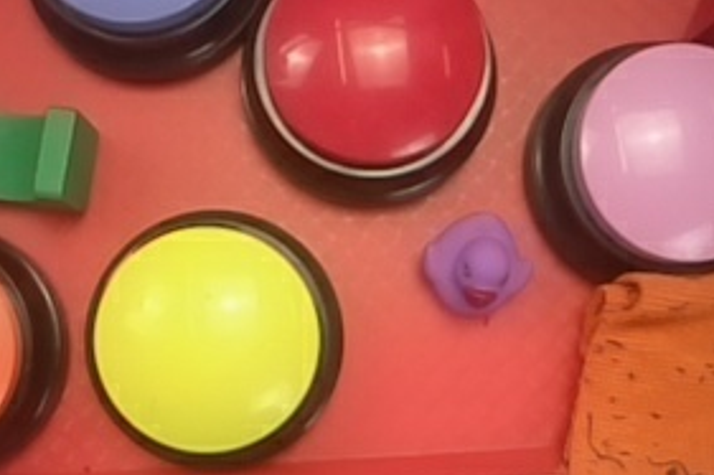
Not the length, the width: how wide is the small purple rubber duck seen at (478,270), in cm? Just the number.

3.1

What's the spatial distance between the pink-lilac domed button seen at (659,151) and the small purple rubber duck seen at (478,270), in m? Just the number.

0.066

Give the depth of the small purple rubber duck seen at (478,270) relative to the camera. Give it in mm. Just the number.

263

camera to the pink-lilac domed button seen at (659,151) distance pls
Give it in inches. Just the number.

10.0

